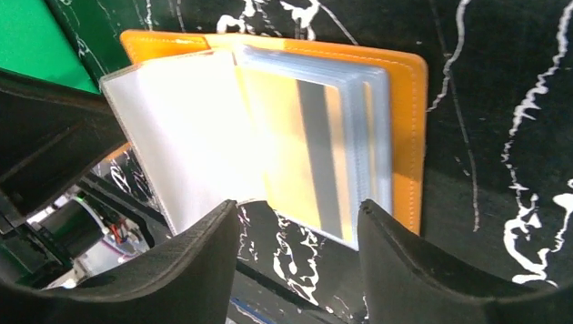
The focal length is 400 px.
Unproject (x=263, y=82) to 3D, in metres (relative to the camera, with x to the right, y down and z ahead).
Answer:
(-0.009, -0.033, 0.162)

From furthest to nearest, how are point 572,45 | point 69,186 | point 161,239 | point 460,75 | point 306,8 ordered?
point 161,239 → point 69,186 → point 306,8 → point 460,75 → point 572,45

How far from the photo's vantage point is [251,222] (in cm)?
28.0

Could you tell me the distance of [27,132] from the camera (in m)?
0.185

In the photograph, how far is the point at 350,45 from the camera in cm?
14.4

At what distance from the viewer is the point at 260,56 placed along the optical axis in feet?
0.530

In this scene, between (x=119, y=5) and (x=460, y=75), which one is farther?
(x=119, y=5)

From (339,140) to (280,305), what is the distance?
243 millimetres

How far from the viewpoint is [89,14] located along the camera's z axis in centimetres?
24.2

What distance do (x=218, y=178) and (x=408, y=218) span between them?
0.322 ft

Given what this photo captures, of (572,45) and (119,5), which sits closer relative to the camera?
(572,45)

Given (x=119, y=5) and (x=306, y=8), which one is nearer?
(x=306, y=8)

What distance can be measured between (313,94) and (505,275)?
11.3cm

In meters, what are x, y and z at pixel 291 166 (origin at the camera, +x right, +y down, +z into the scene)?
(0.003, 0.002, 0.185)

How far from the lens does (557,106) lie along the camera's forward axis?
11.3 cm

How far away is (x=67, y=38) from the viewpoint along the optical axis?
10.95 inches

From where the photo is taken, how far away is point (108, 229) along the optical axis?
1.612ft

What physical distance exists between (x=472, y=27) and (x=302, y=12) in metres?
0.062

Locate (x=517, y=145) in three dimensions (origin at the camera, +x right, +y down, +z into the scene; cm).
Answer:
(7.7, -0.6, 12.8)

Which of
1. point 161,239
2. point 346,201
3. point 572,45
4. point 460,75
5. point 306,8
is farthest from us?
point 161,239

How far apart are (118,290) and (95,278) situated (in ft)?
0.052

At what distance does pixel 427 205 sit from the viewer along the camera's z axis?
16.9cm
